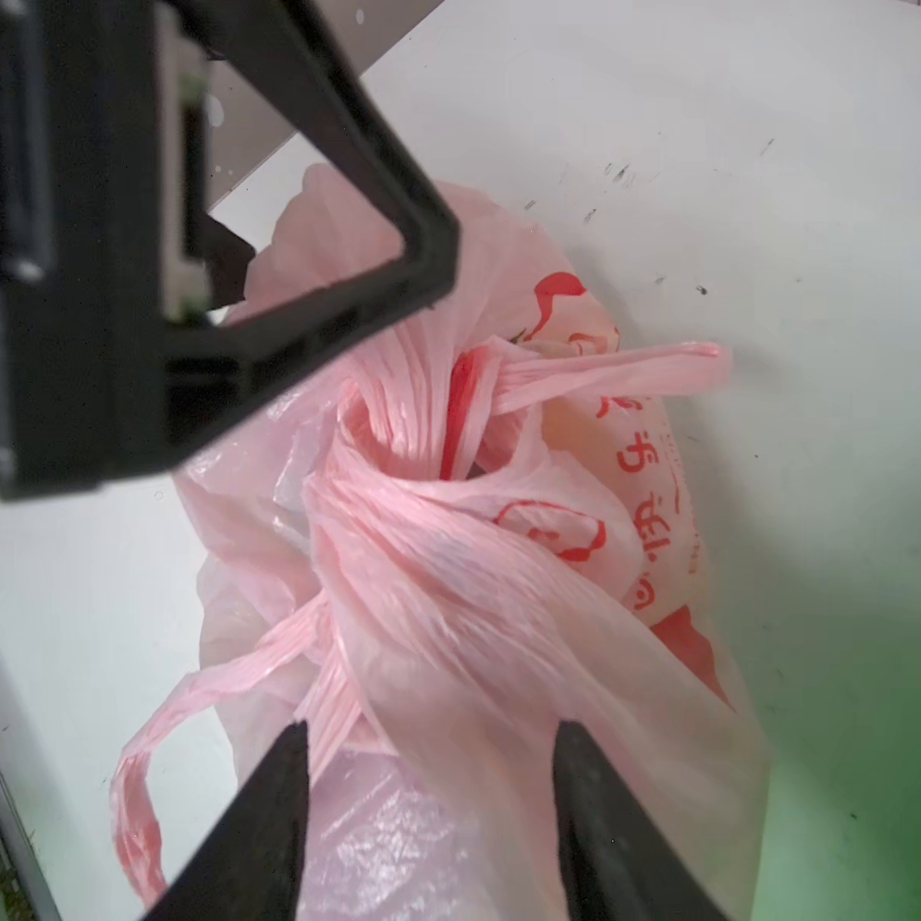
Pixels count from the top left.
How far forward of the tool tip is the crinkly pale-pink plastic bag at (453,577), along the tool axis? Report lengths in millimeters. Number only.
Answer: 33
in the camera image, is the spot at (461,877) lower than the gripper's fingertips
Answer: yes
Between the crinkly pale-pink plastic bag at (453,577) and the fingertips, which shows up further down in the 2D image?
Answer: the fingertips
